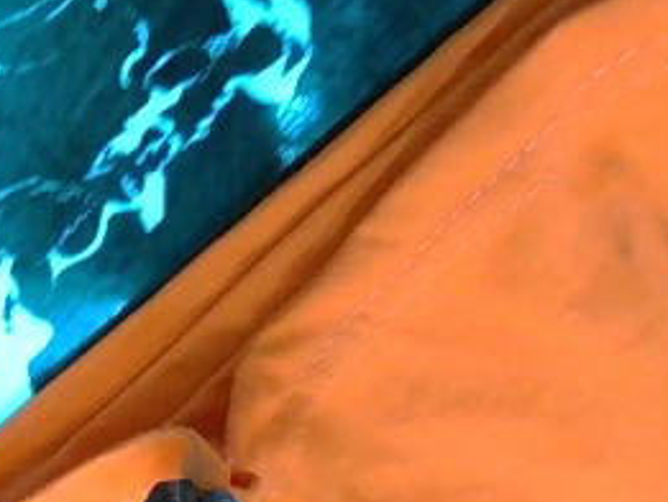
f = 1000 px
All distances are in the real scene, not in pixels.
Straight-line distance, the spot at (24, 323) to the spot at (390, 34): 7.9 cm.
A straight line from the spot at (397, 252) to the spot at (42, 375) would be 6.7 cm long.
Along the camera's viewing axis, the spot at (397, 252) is 16.8 cm out.
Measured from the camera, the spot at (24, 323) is 17.2 cm away.
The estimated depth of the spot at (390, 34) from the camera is 16.5 cm.
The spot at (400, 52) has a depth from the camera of 16.6 cm.
